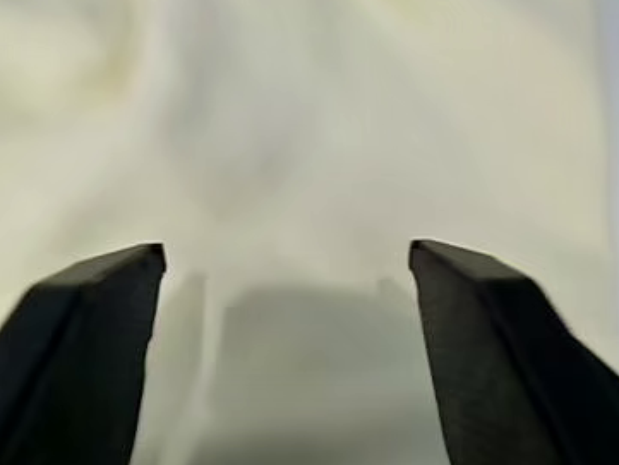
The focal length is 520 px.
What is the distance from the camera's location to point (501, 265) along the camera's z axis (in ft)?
0.251

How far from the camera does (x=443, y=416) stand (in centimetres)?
8.4

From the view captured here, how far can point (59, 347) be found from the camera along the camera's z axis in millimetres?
62

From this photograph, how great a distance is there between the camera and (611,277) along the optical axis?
0.156m

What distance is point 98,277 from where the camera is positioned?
75 millimetres

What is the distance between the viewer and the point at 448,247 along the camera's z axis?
0.294 feet

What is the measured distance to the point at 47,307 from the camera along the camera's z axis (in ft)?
0.221

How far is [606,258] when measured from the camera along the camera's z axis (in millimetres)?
159

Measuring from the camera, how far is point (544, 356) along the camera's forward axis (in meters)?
0.060
